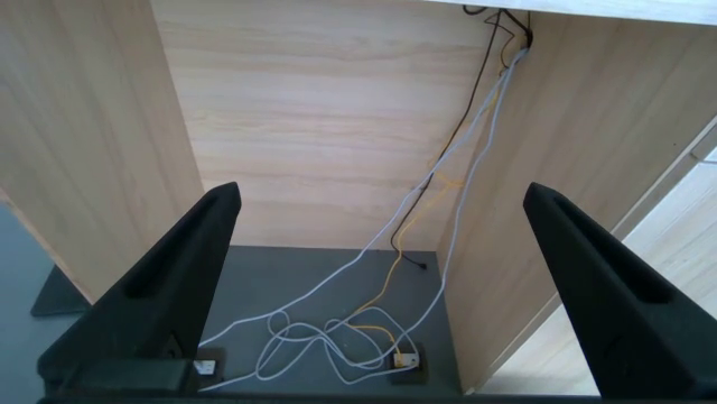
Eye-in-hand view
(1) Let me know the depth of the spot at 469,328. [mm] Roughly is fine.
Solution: Approximately 1017 millimeters.
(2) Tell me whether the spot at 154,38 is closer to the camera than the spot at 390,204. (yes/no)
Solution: Yes.
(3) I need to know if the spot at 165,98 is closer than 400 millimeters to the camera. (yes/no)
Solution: No.
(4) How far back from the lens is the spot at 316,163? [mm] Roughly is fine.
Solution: About 1029 millimeters.
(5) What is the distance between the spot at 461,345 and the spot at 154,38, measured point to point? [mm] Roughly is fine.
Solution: The distance is about 1038 millimeters.
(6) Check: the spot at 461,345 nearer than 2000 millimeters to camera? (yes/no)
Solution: Yes.
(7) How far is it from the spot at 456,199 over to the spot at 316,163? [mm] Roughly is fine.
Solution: Somewhere around 423 millimeters.
